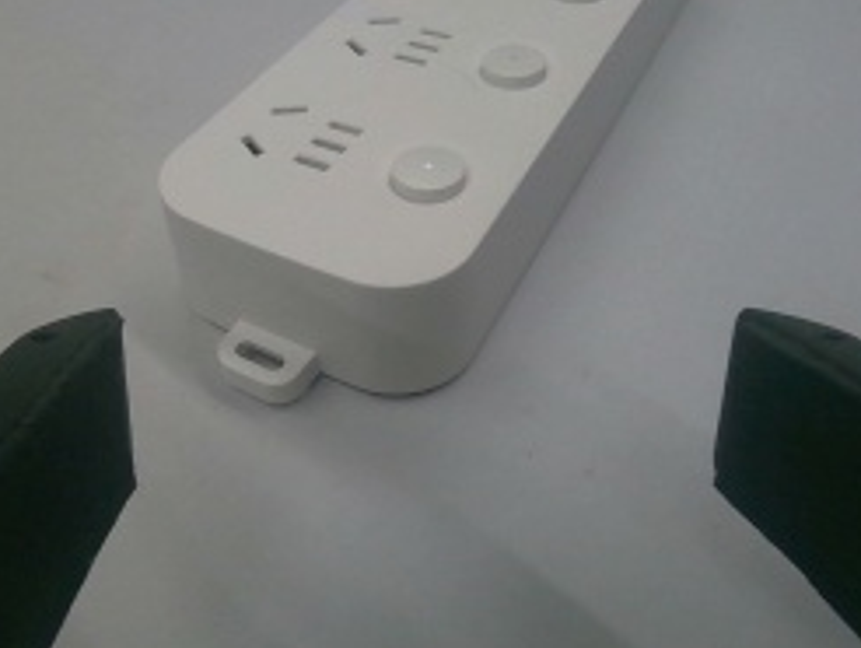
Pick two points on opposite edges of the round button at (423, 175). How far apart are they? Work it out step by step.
Real span ~ 1.4 cm
Endpoints: (390, 175), (467, 175)
Apparent span = 467 - 390 = 77 px
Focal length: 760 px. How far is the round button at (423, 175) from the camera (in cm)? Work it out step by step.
Distance from the camera = focal length * real span / apparent span = 760 * 1.4 / 77 = 13.8 cm
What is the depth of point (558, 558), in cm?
12.8
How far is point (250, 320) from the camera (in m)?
0.153
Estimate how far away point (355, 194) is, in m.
0.144
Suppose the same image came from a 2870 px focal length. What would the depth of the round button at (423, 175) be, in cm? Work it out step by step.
Distance from the camera = focal length * real span / apparent span = 2870 * 1.4 / 77 = 52.2 cm
